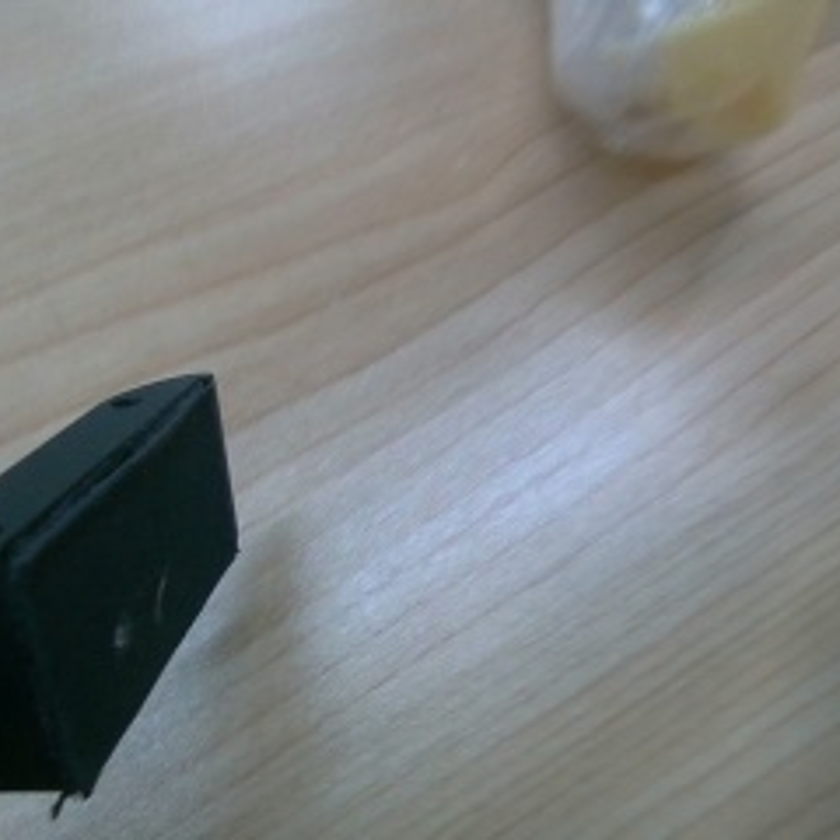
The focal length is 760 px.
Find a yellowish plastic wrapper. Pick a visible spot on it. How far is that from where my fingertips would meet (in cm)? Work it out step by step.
Where the fingertips would meet: pixel (597, 463), depth ~ 11.2 cm
Yellowish plastic wrapper: pixel (673, 68), depth ~ 11.7 cm
Ahead = object depth - fingertip depth = 11.7 - 11.2 = 0.5 cm
Right of the fingertips ~ 1.2 cm
Down from the fingertips ~ -6.1 cm
Total distance = sqrt(ahead**2 + right**2 + down**2) = sqrt(0.5**2 + 1.2**2 + (-6.1)**2) = 6.2 cm
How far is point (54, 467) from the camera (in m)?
0.070
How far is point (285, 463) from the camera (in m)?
0.115
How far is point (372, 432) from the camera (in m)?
0.118
